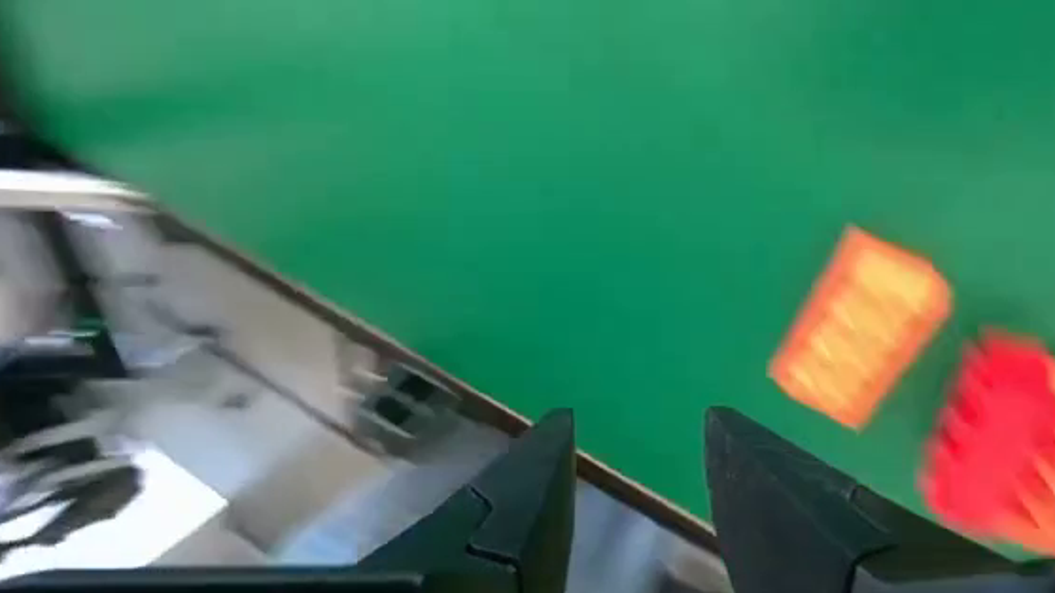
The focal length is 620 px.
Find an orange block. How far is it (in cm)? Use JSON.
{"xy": [863, 327], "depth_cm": 21.4}
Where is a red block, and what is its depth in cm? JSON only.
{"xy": [1044, 444], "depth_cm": 20.3}
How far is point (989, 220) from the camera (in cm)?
19.5
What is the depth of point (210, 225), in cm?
43.5
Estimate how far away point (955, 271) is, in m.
0.208
